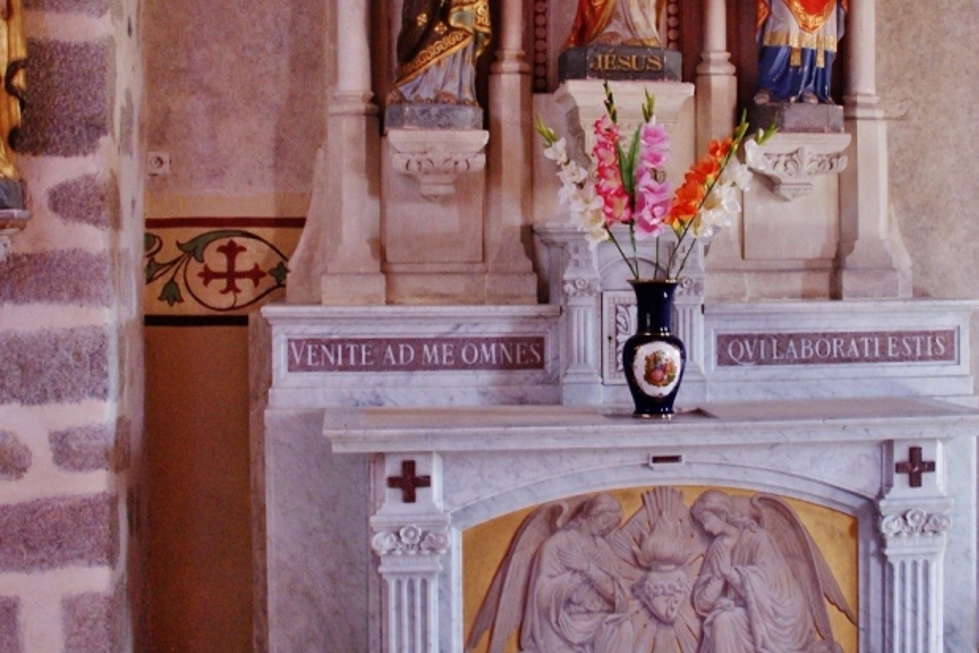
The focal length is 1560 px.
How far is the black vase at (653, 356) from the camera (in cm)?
443.0
